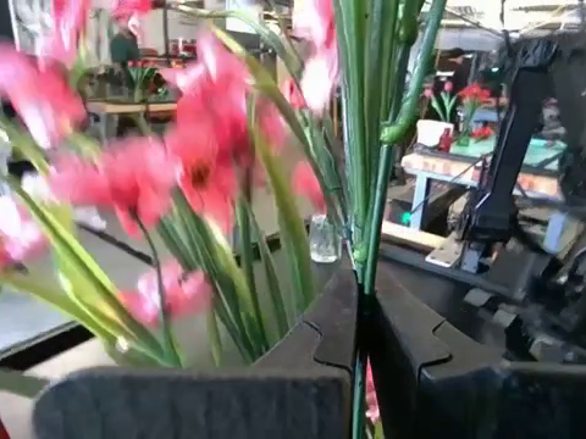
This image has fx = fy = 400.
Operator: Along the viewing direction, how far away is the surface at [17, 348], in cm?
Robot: 50.1 cm
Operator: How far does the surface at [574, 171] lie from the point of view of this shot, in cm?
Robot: 34.8 cm
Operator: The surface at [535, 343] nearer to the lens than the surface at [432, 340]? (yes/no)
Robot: no
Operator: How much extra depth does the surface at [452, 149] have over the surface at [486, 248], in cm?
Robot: 129.0 cm
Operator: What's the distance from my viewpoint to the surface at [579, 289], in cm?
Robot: 30.5 cm
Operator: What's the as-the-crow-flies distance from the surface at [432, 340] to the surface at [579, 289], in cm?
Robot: 32.3 cm
